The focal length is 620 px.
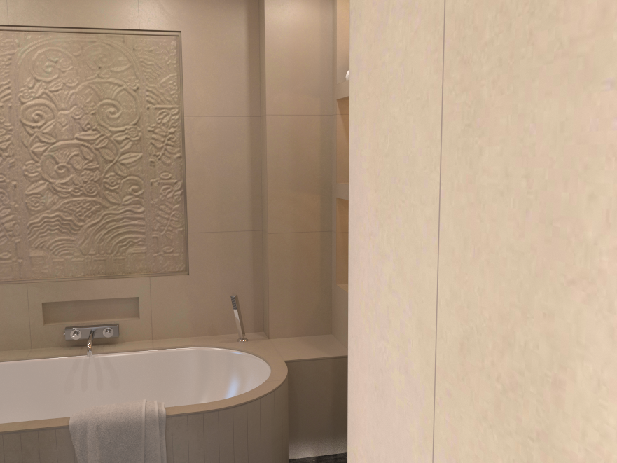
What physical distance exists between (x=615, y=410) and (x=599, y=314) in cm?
4

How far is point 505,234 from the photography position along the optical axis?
14.4 inches

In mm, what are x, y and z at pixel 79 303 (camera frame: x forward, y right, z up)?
(3381, -1263, -398)

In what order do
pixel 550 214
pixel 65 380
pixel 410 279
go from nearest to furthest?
pixel 550 214 → pixel 410 279 → pixel 65 380

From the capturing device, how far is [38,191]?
324 cm

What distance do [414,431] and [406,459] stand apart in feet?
0.12

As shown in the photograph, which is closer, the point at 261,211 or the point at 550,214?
the point at 550,214

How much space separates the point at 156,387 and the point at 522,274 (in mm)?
3177

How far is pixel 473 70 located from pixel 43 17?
3.25 m

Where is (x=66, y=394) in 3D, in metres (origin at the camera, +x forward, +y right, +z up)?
(3.16, -1.25, -0.84)

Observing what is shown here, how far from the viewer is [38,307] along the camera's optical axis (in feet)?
10.8

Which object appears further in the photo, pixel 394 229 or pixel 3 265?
pixel 3 265

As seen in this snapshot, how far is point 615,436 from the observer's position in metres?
0.29

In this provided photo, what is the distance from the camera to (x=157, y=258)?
3.45 m

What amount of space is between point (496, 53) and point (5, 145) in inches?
130

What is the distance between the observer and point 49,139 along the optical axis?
3231 mm

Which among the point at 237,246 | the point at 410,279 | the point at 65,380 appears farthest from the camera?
the point at 237,246

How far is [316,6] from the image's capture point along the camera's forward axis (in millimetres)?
3331

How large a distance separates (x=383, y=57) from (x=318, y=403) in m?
2.85

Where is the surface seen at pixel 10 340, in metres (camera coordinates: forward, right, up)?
(3.27, -1.60, -0.58)

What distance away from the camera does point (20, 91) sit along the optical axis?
3.17 metres

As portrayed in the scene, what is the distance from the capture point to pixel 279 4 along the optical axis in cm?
328
